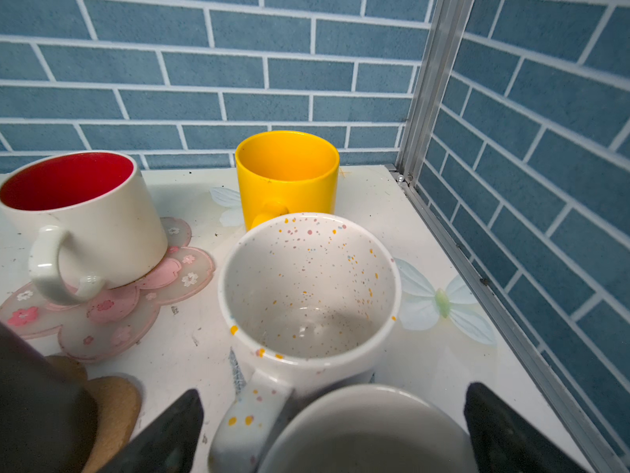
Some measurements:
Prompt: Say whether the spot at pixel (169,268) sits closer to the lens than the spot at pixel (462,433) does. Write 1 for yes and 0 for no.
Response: 0

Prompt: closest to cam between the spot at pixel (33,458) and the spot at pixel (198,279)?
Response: spot at pixel (33,458)

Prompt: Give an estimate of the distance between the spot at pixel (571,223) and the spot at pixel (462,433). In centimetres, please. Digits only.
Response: 24.6

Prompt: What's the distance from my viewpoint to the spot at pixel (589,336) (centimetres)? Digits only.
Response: 22.0

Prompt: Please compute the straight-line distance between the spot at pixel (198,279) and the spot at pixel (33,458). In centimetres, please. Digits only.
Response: 14.4

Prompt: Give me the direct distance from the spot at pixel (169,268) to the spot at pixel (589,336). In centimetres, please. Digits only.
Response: 38.8

